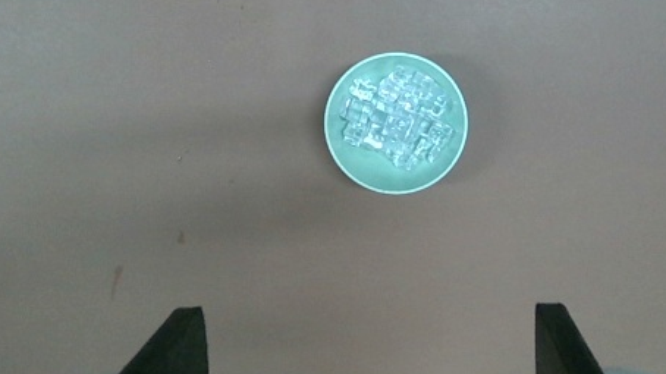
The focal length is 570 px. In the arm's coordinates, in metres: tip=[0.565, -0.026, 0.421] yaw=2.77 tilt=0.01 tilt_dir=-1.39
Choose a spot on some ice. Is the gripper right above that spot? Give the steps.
Ice: at (393, 115)
Spot straight below the gripper: (396, 127)
Error right in the image ≈ -0.002 m
Error up in the image ≈ 0.012 m
Image right, in the arm's axes = (cos(yaw), sin(yaw)) = (cos(2.77), sin(2.77)) = (-0.932, 0.363)
Image up, in the arm's axes = (-sin(yaw), cos(yaw)) = (-0.363, -0.932)
Move = error right · image right + error up · image up = -0.002 · (-0.932, 0.363) + 0.012 · (-0.363, -0.932) = (-0.002, -0.012) m
Target = tip + move = (0.565, -0.026) + (-0.002, -0.012) = (0.563, -0.038) m
Distance to move = √((-0.002)² + (-0.012)²) = 0.012 m
Lined up (within 0.02 m)? 0.012 < 0.02, so yes
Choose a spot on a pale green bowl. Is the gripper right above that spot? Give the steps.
Pale green bowl: at (370, 169)
Spot straight below the gripper: (396, 127)
Error right in the image ≈ -0.026 m
Error up in the image ≈ -0.040 m
Image right, in the arm's axes = (cos(yaw), sin(yaw)) = (cos(2.77), sin(2.77)) = (-0.932, 0.363)
Image up, in the arm's axes = (-sin(yaw), cos(yaw)) = (-0.363, -0.932)
Move = error right · image right + error up · image up = -0.026 · (-0.932, 0.363) + (-0.040) · (-0.363, -0.932) = (0.039, 0.028) m
Target = tip + move = (0.565, -0.026) + (0.039, 0.028) = (0.604, 0.002) m
Distance to move = √(0.039² + 0.028²) = 0.048 m
Lined up (within 0.02 m)? 0.048 ≥ 0.02, so no
